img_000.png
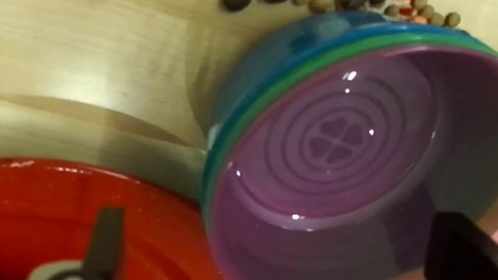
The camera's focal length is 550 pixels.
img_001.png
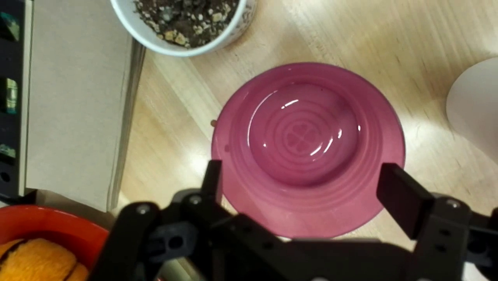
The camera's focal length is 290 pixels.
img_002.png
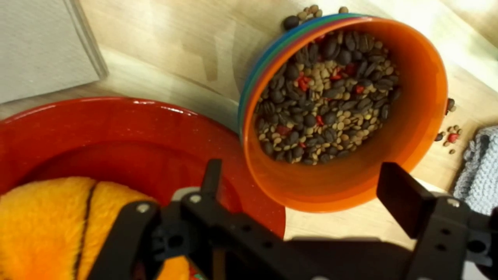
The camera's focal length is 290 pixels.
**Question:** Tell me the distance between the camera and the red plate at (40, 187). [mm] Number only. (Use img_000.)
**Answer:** 204

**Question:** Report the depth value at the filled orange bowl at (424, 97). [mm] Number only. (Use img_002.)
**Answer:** 190

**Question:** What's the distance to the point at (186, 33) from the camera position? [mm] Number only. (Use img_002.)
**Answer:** 184

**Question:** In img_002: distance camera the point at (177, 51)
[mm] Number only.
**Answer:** 188

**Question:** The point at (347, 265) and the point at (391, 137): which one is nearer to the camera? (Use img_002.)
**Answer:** point at (347, 265)

